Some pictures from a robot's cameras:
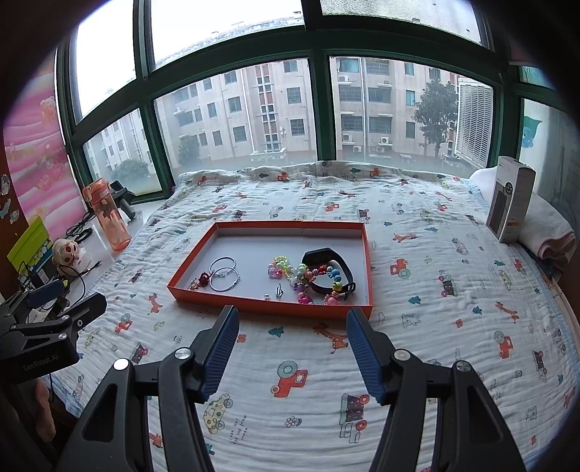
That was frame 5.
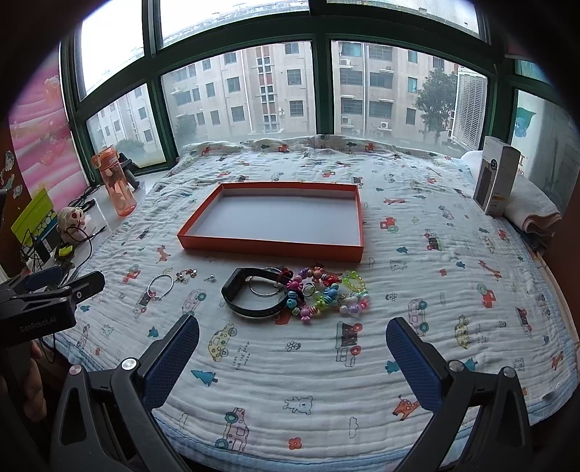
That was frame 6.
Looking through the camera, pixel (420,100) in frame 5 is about 47 centimeters away.
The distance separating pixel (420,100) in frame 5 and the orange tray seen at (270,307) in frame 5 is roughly 69 centimeters.
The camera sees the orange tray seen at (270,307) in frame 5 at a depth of 28 centimeters.
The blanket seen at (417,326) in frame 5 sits 24 centimeters from the camera.
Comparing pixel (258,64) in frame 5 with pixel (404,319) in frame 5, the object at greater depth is pixel (258,64) in frame 5.
